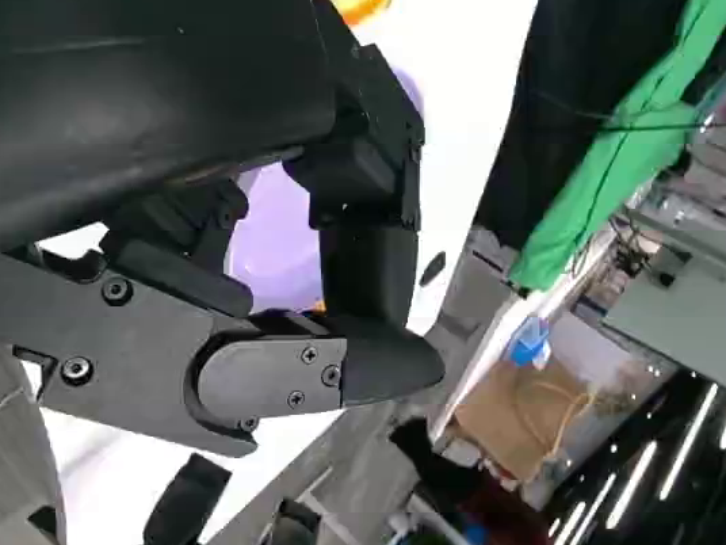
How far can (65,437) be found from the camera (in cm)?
32.1

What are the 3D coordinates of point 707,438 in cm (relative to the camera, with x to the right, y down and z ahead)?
(310.0, 150.1, 485.2)

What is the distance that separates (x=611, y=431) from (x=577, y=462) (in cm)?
52.0

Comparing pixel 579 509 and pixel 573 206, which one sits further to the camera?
pixel 579 509

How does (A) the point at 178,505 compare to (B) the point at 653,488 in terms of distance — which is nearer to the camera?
(A) the point at 178,505

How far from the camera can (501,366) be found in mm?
1369

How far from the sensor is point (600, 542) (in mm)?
5136

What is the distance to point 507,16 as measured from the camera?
489mm

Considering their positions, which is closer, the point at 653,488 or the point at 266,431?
the point at 266,431

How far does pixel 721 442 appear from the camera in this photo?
15.246 feet

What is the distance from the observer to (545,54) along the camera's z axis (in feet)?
2.438

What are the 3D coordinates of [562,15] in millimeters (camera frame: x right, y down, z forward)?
(262, -339, 708)

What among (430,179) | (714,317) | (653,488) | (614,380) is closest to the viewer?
(430,179)

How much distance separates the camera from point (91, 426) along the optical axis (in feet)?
1.107

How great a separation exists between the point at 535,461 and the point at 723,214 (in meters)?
4.255

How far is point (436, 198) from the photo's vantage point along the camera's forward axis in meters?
0.601

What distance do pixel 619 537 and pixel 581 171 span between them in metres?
5.357

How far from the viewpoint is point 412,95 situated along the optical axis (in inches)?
14.56

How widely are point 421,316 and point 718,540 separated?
4627mm

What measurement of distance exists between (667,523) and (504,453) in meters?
4.400

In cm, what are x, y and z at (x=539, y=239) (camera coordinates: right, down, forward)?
(28.6, -5.4, 87.8)

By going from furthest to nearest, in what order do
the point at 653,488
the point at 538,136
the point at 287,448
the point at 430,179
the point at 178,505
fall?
1. the point at 653,488
2. the point at 538,136
3. the point at 287,448
4. the point at 430,179
5. the point at 178,505

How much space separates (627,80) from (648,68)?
0.026 m
